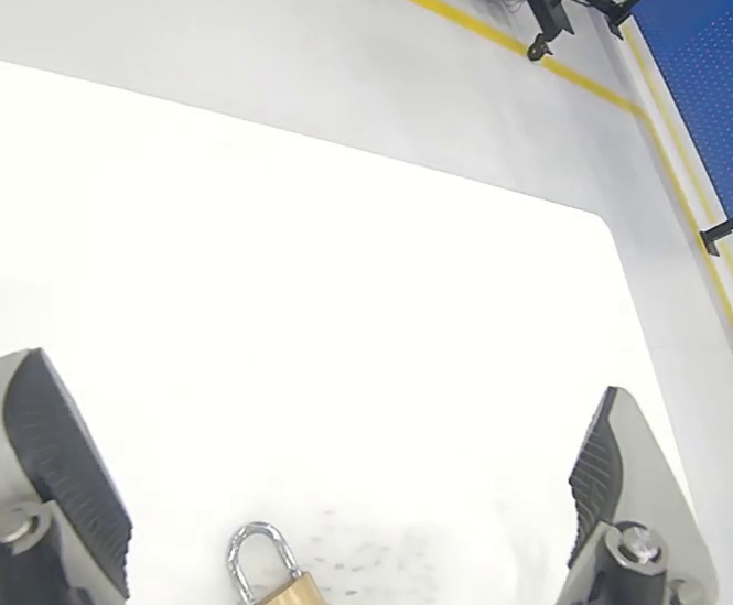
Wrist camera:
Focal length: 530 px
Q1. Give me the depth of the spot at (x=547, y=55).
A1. 2.59 m

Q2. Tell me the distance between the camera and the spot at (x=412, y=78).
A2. 1.87 m

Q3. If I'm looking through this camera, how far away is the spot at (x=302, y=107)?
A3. 1.50 m

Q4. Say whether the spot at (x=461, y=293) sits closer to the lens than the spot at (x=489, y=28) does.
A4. yep

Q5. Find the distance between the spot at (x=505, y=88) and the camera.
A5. 2.23 m

